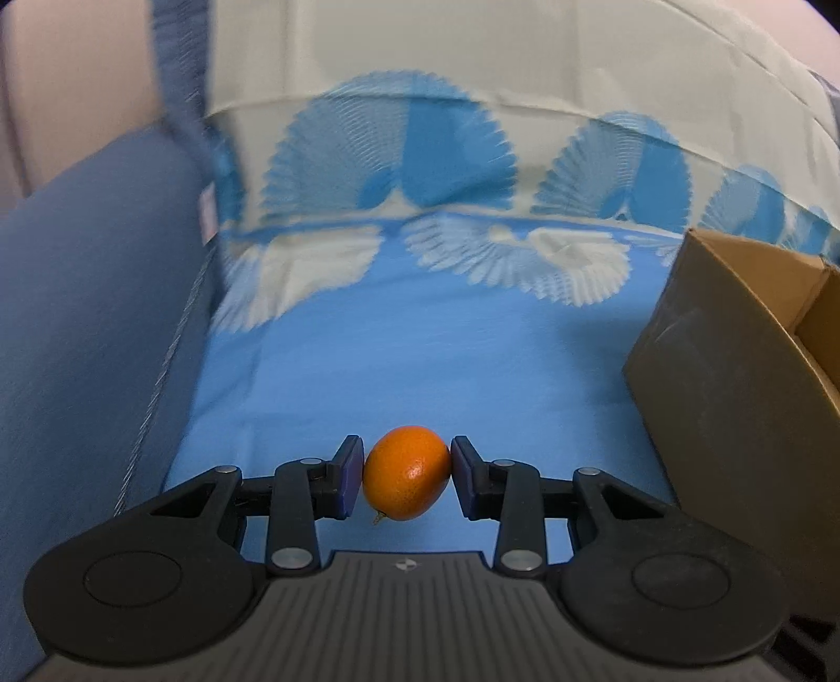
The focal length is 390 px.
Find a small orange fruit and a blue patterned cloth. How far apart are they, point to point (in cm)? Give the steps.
Small orange fruit: at (407, 474), depth ≈ 13.7 cm
Blue patterned cloth: at (420, 368), depth ≈ 28.6 cm
Difference across the image ≈ 3.4 cm
Depth difference = 28.6 - 13.7 = 14.9 cm
Total distance = √(difference across the image² + depth difference²) = √(3.4² + 14.9²) = 15.3 cm
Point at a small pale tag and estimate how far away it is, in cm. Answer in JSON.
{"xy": [209, 215], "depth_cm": 32.8}
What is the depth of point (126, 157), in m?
0.245
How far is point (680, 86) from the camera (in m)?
0.341
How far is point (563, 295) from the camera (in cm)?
35.0
